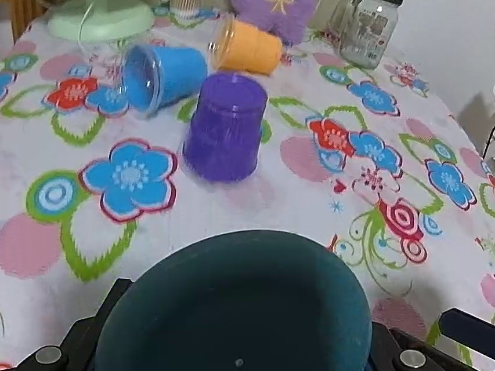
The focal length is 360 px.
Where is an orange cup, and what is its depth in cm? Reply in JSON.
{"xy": [245, 48], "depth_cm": 41.2}
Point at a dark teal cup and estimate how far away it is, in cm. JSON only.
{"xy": [232, 345], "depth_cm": 7.8}
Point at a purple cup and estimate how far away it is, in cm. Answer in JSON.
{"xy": [225, 128], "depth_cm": 27.1}
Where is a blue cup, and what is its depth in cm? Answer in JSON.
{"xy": [163, 79], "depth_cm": 32.2}
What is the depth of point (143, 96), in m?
0.365
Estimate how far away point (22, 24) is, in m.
0.526
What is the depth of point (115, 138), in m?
0.332
